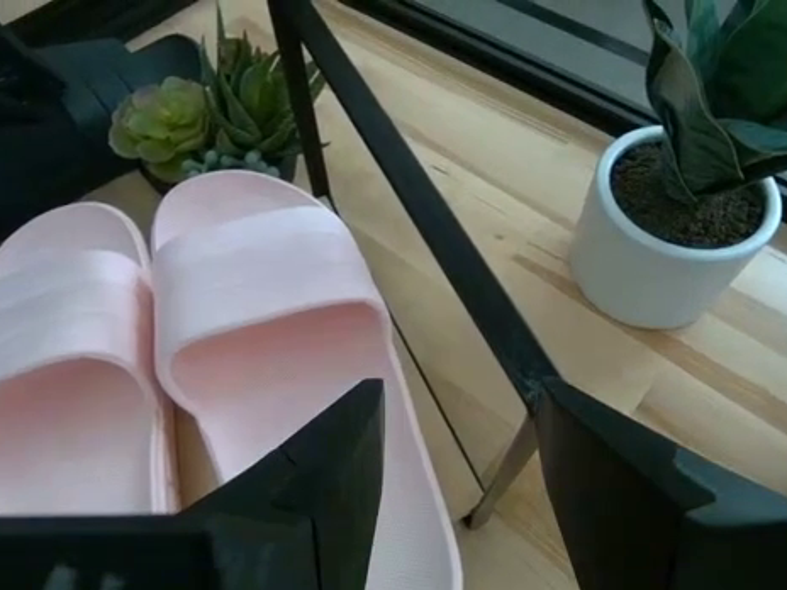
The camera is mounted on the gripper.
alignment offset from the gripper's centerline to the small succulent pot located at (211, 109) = left by 128mm, then up by 52mm
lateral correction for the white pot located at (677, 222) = right
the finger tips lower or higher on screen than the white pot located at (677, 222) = lower
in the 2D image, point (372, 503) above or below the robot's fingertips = below
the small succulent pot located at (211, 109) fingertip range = 273mm
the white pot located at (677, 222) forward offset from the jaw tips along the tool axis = 186mm
